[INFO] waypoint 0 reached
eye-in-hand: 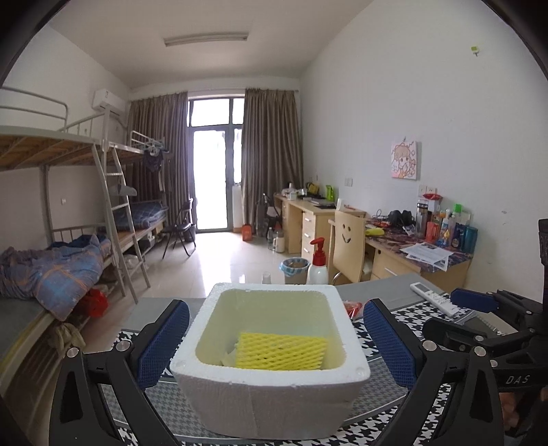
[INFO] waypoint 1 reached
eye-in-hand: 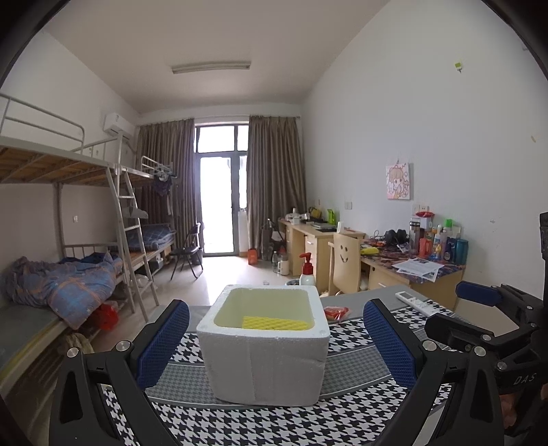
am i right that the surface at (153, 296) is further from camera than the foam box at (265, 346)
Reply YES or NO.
YES
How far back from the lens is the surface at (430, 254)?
I'd estimate 1.12 m.
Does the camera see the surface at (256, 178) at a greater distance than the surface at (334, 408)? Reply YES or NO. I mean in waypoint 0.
YES
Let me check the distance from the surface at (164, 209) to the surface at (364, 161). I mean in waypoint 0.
About 3.14 m apart.
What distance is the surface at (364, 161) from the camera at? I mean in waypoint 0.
It's roughly 1.93 m from the lens.
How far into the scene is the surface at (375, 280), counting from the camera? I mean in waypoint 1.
It's roughly 1.11 m from the lens.
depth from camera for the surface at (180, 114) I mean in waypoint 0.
Around 3.09 m.
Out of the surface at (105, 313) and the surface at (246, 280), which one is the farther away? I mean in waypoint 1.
The farther one is the surface at (246, 280).
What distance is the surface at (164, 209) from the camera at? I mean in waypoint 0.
It's roughly 3.27 m from the lens.
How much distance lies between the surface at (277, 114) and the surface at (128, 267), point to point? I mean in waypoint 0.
Estimated: 3.48 m.
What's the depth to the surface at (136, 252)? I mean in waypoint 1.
Looks like 2.43 m.
